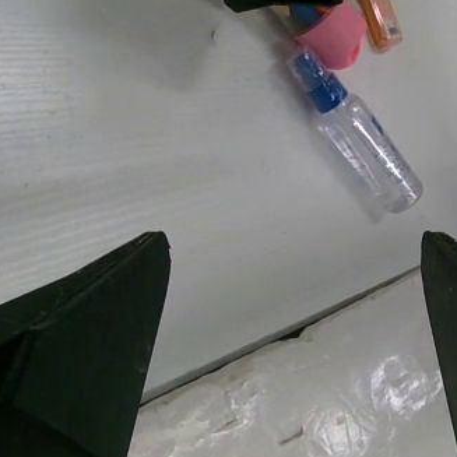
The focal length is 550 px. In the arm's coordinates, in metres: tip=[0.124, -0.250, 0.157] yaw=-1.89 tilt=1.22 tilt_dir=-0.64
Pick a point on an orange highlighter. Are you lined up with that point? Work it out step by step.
Orange highlighter: pixel (385, 32)
Going straight down, the gripper lands at: (95, 269)
Error right in the picture ≈ 0.194 m
Error up in the picture ≈ 0.181 m
Picture right, in the arm's axes = (cos(yaw), sin(yaw)) = (cos(-1.89), sin(-1.89)) = (-0.314, -0.949)
Picture up, in the arm's axes = (-sin(yaw), cos(yaw)) = (0.949, -0.314)
Move = error right · picture right + error up · picture up = 0.194 · (-0.314, -0.949) + 0.181 · (0.949, -0.314) = (0.111, -0.241) m
Goal = tip + move = (0.124, -0.250) + (0.111, -0.241) = (0.235, -0.491) m
Distance to move = √(0.111² + (-0.241)²) = 0.265 m
Lined up (within 0.02 m)? 0.265 ≥ 0.02, so no
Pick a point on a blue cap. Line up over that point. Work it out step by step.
Blue cap: pixel (323, 85)
Going straight down, the gripper lands at: (95, 269)
Error right in the picture ≈ 0.126 m
Error up in the picture ≈ 0.119 m
Picture right, in the arm's axes = (cos(yaw), sin(yaw)) = (cos(-1.89), sin(-1.89)) = (-0.314, -0.949)
Picture up, in the arm's axes = (-sin(yaw), cos(yaw)) = (0.949, -0.314)
Move = error right · picture right + error up · picture up = 0.126 · (-0.314, -0.949) + 0.119 · (0.949, -0.314) = (0.073, -0.157) m
Goal = tip + move = (0.124, -0.250) + (0.073, -0.157) = (0.197, -0.407) m
Distance to move = √(0.073² + (-0.157)²) = 0.173 m
Lined up already (within 0.02 m)? 0.173 ≥ 0.02, so no
